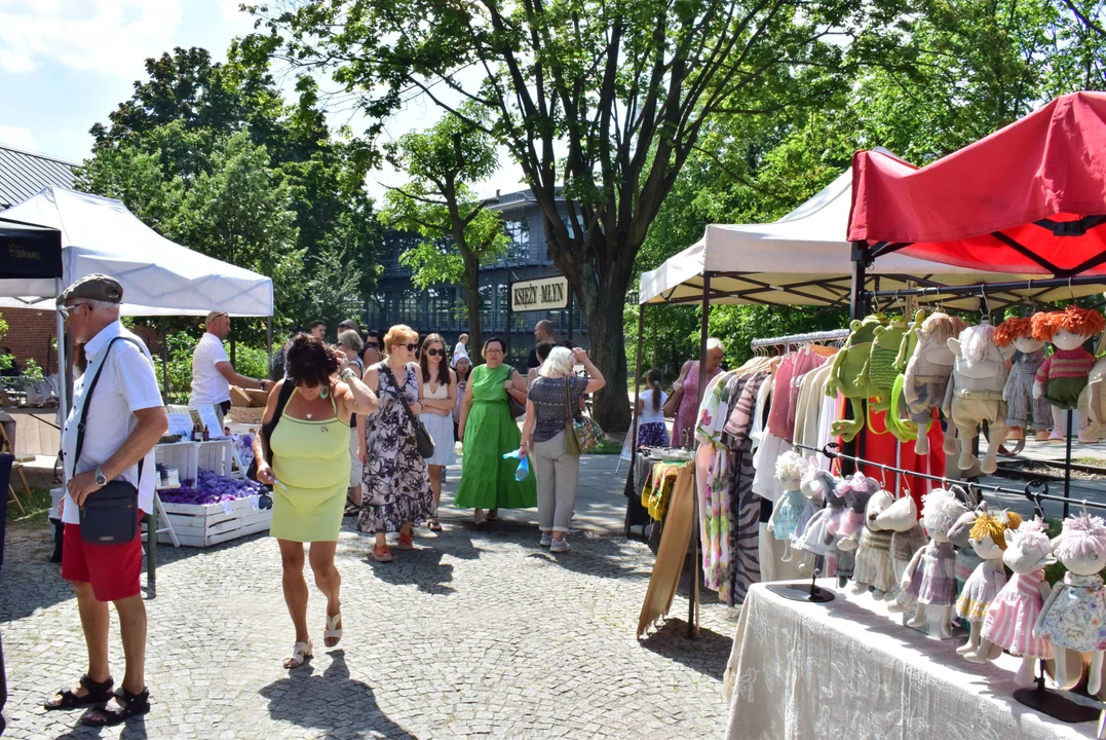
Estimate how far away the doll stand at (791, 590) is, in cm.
317.8
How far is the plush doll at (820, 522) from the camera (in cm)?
299.7
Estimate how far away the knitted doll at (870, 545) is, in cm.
275.6
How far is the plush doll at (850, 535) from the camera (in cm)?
288.5
